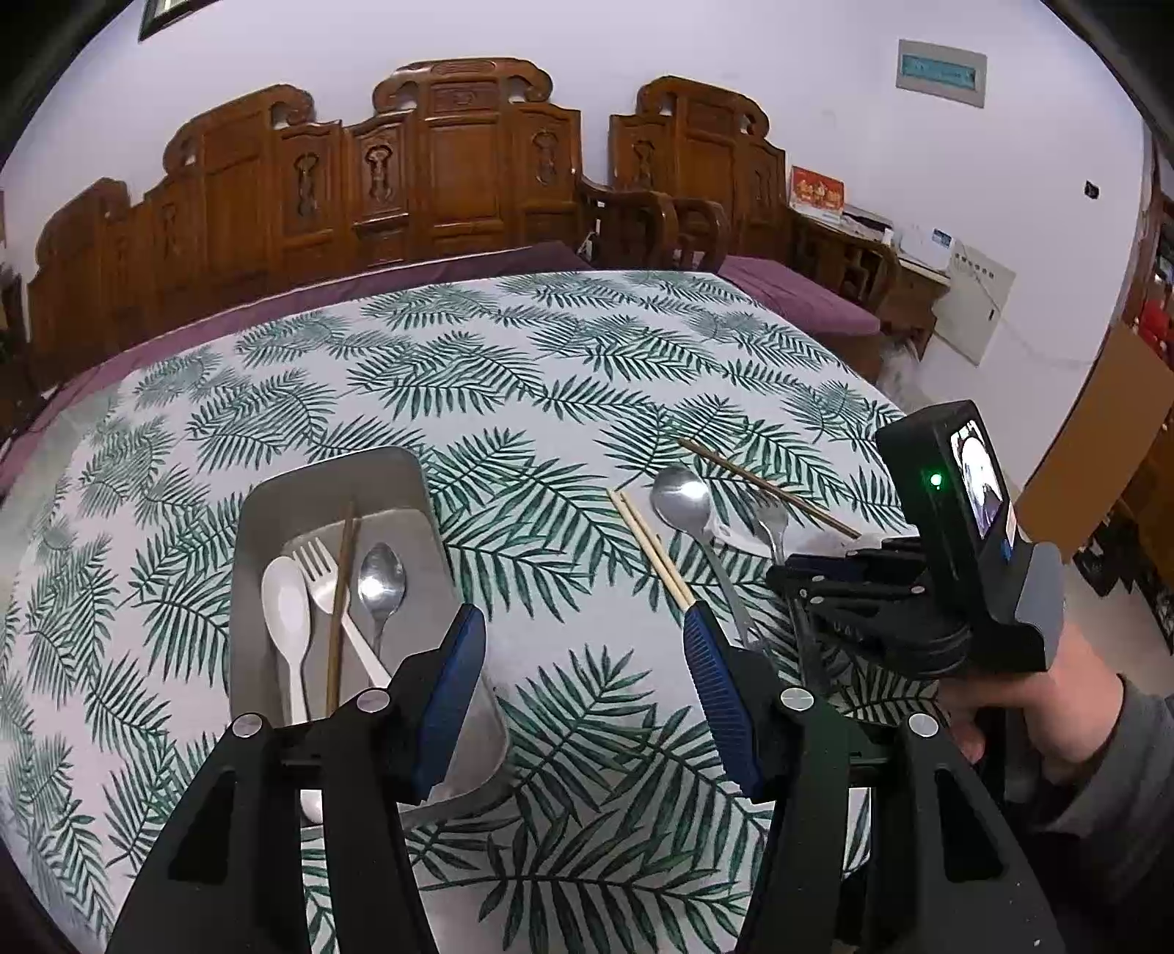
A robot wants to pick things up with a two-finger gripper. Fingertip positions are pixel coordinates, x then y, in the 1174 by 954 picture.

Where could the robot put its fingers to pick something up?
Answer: [[638, 530], [708, 476]]

